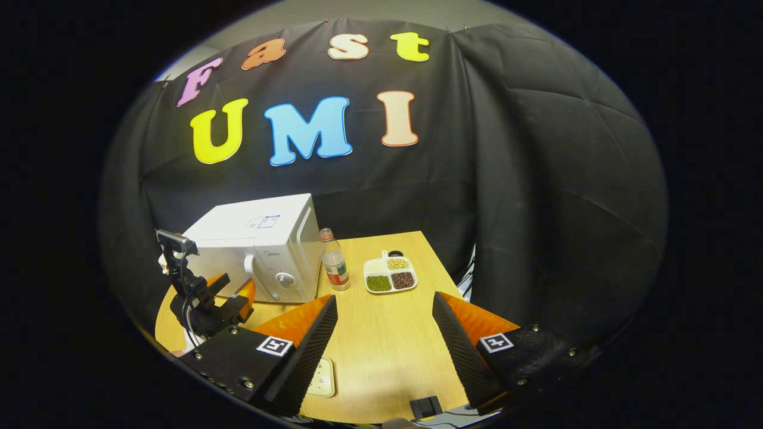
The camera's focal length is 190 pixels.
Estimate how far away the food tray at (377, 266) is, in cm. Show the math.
True size ≈ 15.7 cm
Opposite edges: (363, 271), (414, 271)
Apparent size = 414 − 363 = 51 px
Depth = focal length × true size / apparent size = 190 × 15.7 / 51 = 58.5 cm
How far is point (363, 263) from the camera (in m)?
0.627
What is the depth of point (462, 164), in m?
0.821
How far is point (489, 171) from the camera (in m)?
0.657
